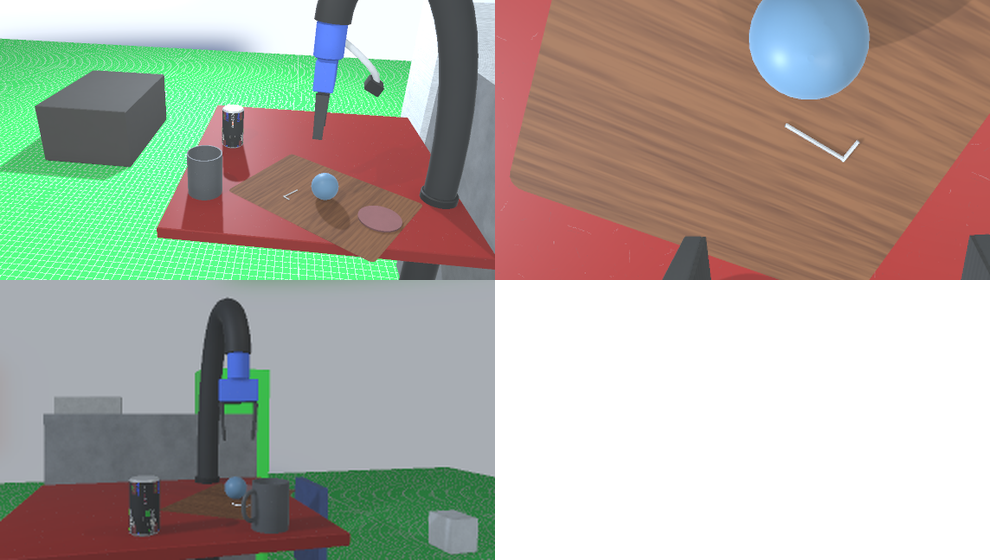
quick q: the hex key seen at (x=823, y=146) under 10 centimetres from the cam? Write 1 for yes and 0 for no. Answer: 0
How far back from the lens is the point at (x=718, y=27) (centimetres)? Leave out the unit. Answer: 29.2
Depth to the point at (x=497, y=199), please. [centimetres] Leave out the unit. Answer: 37.2
